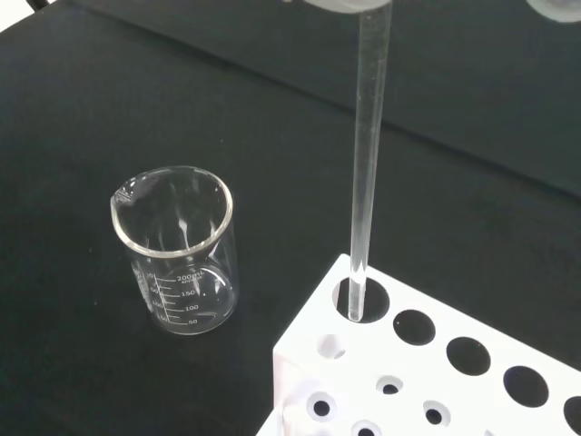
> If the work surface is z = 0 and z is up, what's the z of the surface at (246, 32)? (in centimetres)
around 0.0 centimetres
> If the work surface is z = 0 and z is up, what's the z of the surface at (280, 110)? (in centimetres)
around 0.0 centimetres
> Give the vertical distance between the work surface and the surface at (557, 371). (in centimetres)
around 8.6 centimetres
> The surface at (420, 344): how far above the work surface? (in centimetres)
around 8.8 centimetres
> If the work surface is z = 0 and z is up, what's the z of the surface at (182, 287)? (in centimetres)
around 6.4 centimetres
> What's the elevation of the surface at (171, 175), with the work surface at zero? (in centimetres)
around 9.3 centimetres
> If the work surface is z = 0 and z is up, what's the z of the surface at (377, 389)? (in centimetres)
around 8.8 centimetres
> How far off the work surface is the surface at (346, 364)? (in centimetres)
around 9.0 centimetres
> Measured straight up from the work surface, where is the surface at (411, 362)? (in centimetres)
around 9.1 centimetres
